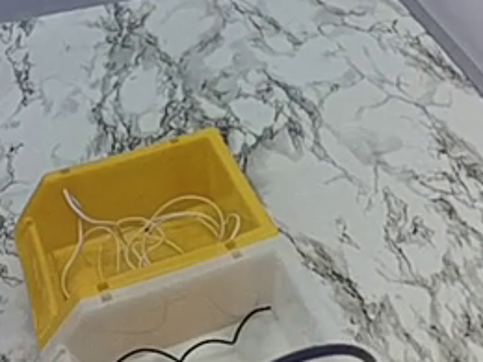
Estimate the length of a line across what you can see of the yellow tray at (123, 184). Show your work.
Actual size ≈ 17.7 cm
Edge pixels: (25, 269), (238, 167)
Size in pixels = √((238 − 25)² + (269 − 167)²) = 236 px
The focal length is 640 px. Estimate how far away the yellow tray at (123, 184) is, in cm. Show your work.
Distance = focal length × actual size ÷ size in pixels = 640 × 17.7 ÷ 236 = 48.0 cm
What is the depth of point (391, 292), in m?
0.463
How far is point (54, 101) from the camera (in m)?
0.673
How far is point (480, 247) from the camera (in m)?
0.487
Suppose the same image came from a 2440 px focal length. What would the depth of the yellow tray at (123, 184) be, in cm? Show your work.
Distance = focal length × actual size ÷ size in pixels = 2440 × 17.7 ÷ 236 = 183.0 cm
